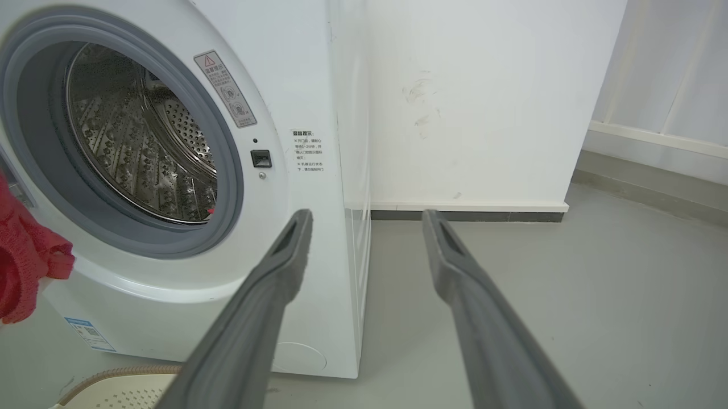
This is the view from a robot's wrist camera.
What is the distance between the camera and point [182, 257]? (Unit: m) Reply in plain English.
The distance from the camera to point [182, 257] is 0.441 m.

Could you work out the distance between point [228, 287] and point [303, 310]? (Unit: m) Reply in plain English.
Point [228, 287] and point [303, 310] are 0.130 m apart.

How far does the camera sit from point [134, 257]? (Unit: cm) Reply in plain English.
The camera sees point [134, 257] at a depth of 45.9 cm.

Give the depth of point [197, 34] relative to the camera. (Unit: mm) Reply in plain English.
The distance from the camera to point [197, 34] is 278 mm.

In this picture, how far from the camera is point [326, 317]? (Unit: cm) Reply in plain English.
From the viewpoint of this photo, point [326, 317] is 45.9 cm away.

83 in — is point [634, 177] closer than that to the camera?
yes

